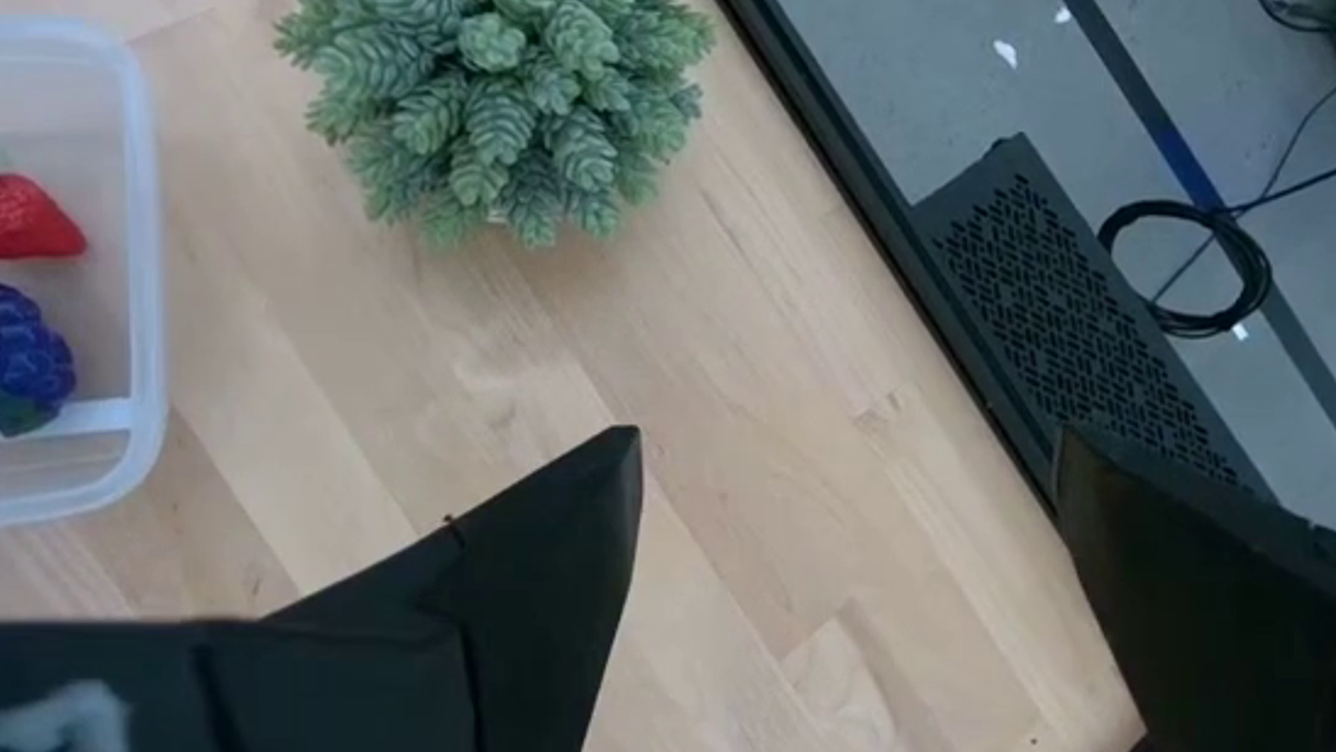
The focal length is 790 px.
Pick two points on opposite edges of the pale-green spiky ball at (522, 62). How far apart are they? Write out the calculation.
Real size ≈ 14.0 cm
Edge pixels: (294, 62), (694, 62)
Size in pixels = 694 − 294 = 400 px
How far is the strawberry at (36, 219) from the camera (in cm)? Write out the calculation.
Real size ≈ 2.6 cm
Edge pixels: (36, 184), (36, 255)
Size in pixels = 255 − 184 = 71 px
Distance from the camera = focal length × real size ÷ size in pixels = 790 × 2.6 ÷ 71 = 28.9 cm
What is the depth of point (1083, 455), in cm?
9.7
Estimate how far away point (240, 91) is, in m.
0.34
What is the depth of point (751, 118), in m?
0.41
